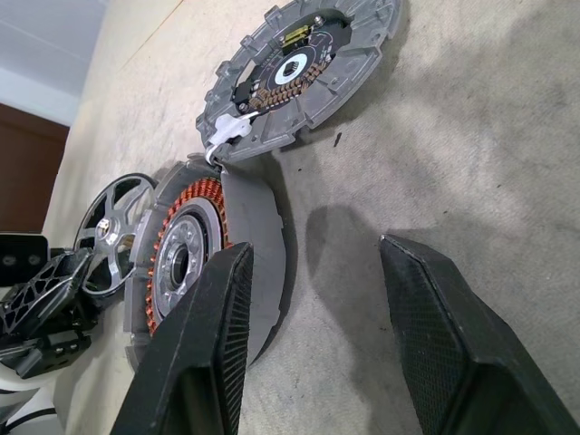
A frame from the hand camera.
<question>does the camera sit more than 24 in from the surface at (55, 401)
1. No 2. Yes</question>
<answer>1</answer>
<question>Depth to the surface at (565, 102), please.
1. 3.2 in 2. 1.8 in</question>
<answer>1</answer>
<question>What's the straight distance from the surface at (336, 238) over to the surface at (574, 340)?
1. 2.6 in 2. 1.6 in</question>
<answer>1</answer>
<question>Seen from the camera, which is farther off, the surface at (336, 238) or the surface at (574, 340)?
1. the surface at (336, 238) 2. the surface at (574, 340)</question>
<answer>1</answer>
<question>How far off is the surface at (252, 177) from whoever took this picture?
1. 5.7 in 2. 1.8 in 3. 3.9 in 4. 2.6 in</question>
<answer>1</answer>
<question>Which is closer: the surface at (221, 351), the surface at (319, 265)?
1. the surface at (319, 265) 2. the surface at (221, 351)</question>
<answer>2</answer>
